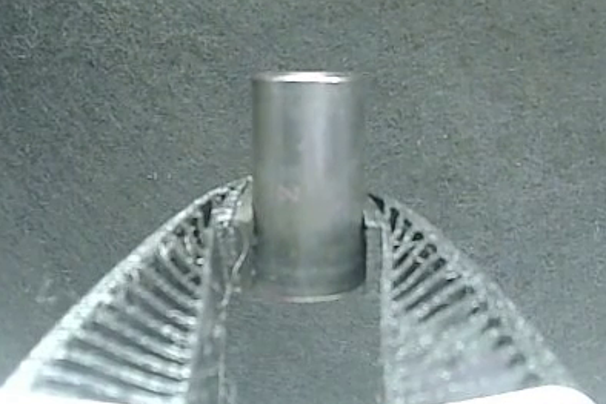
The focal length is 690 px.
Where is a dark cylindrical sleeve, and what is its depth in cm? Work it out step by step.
Pixel: (306, 140)
Edges: (309, 71), (309, 300)
Size in pixels = 300 - 71 = 229 px
Physical size: about 3.8 cm
Depth = focal length * physical size / size in pixels = 690 * 3.8 / 229 = 11.4 cm
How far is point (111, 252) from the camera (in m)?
0.238
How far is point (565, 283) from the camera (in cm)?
23.2
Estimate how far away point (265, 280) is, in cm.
11.5
